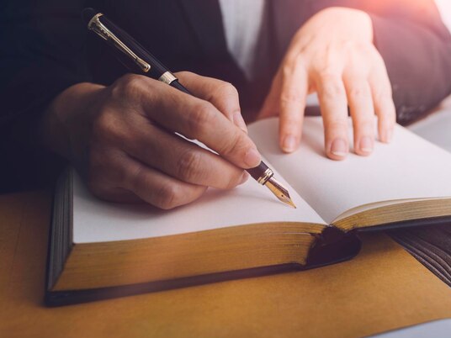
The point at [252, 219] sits 0.293 m from the camera.
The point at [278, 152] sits 0.388 m from the camera.
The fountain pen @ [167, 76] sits 0.326 m from the camera.
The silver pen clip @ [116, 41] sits 0.326 m from the camera.
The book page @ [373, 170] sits 0.353 m from the camera.
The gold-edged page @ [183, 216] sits 0.301 m from the camera.
